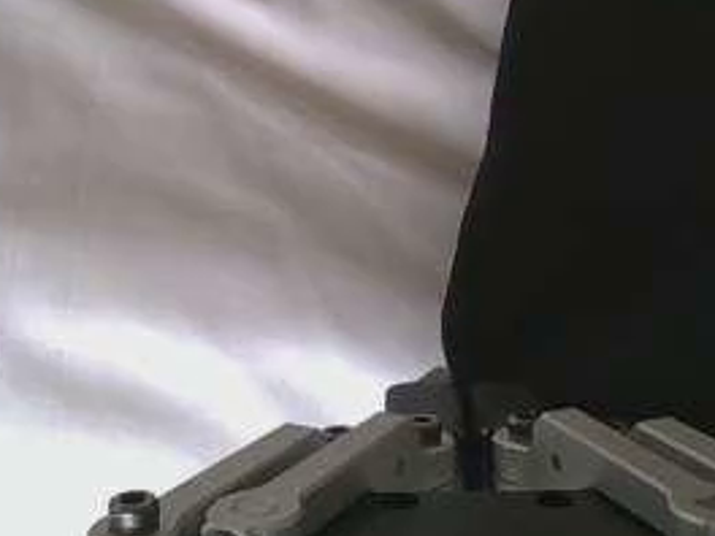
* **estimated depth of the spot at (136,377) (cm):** 24.0
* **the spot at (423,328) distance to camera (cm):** 26.8
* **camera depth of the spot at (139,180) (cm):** 27.3
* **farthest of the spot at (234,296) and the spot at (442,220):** spot at (442,220)
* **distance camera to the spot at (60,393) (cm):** 23.4
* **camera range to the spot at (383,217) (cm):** 28.8
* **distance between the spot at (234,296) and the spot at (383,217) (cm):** 5.2
